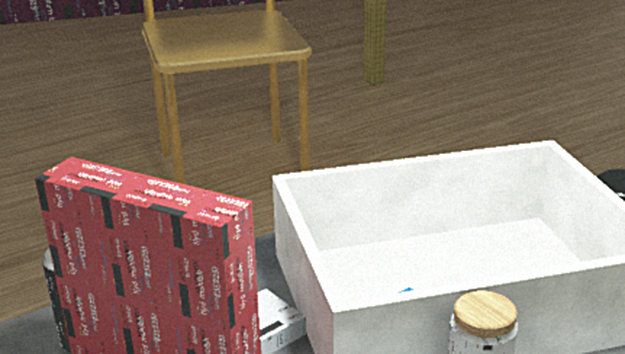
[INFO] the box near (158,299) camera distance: 75.7 centimeters
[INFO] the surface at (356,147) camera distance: 287.4 centimeters
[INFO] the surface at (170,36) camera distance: 248.9 centimeters
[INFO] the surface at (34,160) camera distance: 282.1 centimeters
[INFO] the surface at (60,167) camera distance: 78.1 centimeters
